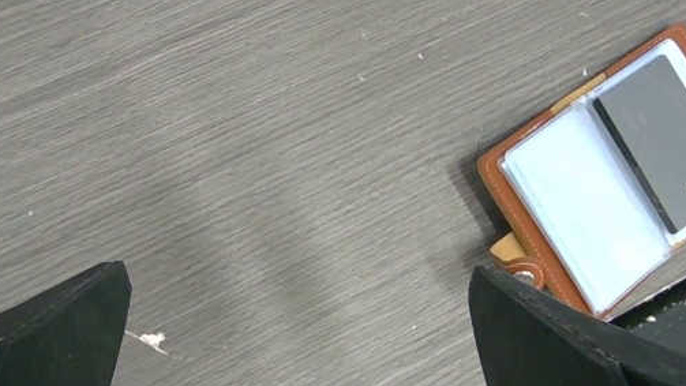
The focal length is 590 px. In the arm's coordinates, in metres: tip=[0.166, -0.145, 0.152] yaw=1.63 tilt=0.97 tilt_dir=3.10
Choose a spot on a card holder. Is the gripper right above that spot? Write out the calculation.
Card holder: pixel (527, 253)
Going straight down, the gripper lands at: (257, 269)
Gap right in the picture: about 0.134 m
Gap up in the picture: about 0.008 m
Picture right, in the arm's axes = (cos(yaw), sin(yaw)) = (cos(1.63), sin(1.63)) = (-0.059, 0.998)
Picture up, in the arm's axes = (-sin(yaw), cos(yaw)) = (-0.998, -0.059)
Move = gap right * picture right + gap up * picture up = 0.134 * (-0.059, 0.998) + 0.008 * (-0.998, -0.059) = (-0.016, 0.133) m
Target = tip + move = (0.166, -0.145) + (-0.016, 0.133) = (0.150, -0.012) m
Length of the move = sqrt((-0.016)^2 + 0.133^2) = 0.134 m
Lined up (within 0.02 m)? 0.134 >= 0.02, so no
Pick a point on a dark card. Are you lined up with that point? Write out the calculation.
Dark card: pixel (647, 109)
Going straight down, the gripper lands at: (257, 269)
Gap right in the picture: about 0.207 m
Gap up in the picture: about 0.085 m
Picture right, in the arm's axes = (cos(yaw), sin(yaw)) = (cos(1.63), sin(1.63)) = (-0.059, 0.998)
Picture up, in the arm's axes = (-sin(yaw), cos(yaw)) = (-0.998, -0.059)
Move = gap right * picture right + gap up * picture up = 0.207 * (-0.059, 0.998) + 0.085 * (-0.998, -0.059) = (-0.097, 0.202) m
Target = tip + move = (0.166, -0.145) + (-0.097, 0.202) = (0.069, 0.057) m
Length of the move = sqrt((-0.097)^2 + 0.202^2) = 0.224 m
Lined up (within 0.02 m)? 0.224 >= 0.02, so no
